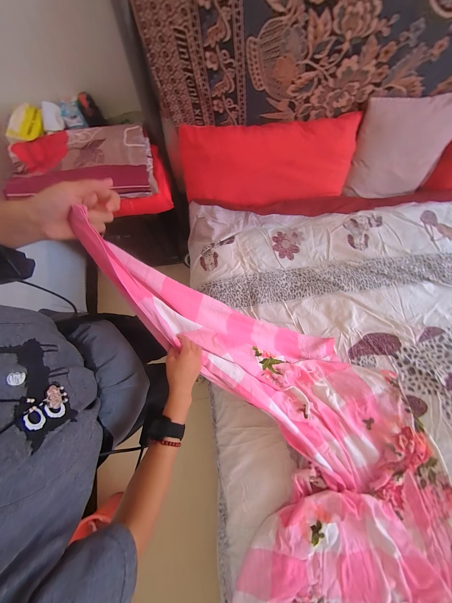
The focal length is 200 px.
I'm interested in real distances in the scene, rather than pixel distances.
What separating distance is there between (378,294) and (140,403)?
97.2cm

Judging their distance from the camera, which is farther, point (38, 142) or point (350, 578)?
point (38, 142)

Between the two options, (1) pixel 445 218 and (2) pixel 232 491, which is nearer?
(2) pixel 232 491

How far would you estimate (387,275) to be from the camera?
86.0 centimetres

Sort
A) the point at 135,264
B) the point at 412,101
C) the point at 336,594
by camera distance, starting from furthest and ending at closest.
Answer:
1. the point at 412,101
2. the point at 336,594
3. the point at 135,264

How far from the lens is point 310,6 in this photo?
1.754 feet

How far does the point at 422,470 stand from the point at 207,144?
138.3cm

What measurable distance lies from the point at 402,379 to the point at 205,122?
4.042 ft

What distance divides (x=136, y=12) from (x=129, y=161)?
0.342 metres

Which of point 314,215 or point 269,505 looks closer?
point 269,505

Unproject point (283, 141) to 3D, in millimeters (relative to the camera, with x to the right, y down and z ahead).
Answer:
(219, -604, 748)

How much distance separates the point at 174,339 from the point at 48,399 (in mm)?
233

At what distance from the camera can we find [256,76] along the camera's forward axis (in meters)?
0.632

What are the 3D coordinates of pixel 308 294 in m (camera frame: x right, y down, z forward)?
(0.362, -0.032, 0.867)

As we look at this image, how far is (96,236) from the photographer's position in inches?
10.68

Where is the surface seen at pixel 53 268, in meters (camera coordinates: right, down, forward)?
(-0.934, -0.177, 1.073)

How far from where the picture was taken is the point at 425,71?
675mm

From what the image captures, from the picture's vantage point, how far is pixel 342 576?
63.1 centimetres

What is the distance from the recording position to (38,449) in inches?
6.58

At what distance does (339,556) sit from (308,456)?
337mm

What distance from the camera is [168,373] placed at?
0.401 m

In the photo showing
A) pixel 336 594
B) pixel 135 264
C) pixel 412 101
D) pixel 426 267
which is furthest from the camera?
pixel 426 267

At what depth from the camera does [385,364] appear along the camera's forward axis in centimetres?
77.0
